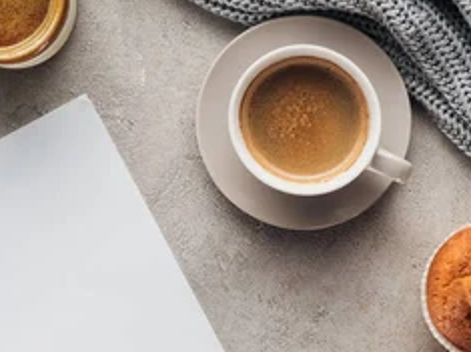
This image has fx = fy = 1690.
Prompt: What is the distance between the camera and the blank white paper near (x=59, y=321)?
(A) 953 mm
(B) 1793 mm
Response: A

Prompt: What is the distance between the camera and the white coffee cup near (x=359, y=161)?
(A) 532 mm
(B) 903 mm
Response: B

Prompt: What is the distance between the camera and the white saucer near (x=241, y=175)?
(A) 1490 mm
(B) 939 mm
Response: B

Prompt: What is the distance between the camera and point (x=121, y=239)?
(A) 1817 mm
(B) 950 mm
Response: B

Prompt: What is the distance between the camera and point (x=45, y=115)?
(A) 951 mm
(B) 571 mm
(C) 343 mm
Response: A

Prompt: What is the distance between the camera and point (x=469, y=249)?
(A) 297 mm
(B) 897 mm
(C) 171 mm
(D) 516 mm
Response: B

